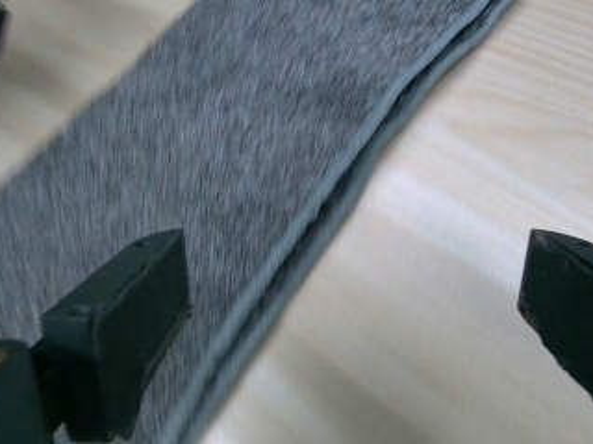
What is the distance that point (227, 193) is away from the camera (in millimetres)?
175

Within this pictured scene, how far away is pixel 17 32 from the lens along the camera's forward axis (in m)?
0.248

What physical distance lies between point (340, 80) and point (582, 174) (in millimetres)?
113

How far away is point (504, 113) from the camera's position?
17.1cm

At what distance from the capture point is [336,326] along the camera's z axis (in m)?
0.143

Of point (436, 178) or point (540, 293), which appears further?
point (436, 178)

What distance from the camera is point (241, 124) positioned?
7.47 inches

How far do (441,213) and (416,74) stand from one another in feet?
0.238

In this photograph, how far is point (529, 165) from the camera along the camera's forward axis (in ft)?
0.520

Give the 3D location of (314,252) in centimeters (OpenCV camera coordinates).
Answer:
(0.7, 1.2, 15.7)

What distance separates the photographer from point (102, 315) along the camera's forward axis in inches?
2.53

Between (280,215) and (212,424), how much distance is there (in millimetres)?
80

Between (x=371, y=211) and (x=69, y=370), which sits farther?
(x=371, y=211)

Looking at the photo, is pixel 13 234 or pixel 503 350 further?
pixel 13 234

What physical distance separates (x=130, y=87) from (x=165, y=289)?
0.163m

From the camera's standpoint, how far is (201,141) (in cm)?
18.9

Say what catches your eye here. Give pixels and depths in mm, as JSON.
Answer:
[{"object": "cloth", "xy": [336, 195], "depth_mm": 166}]

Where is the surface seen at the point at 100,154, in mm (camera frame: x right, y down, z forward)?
(-92, -32, 195)
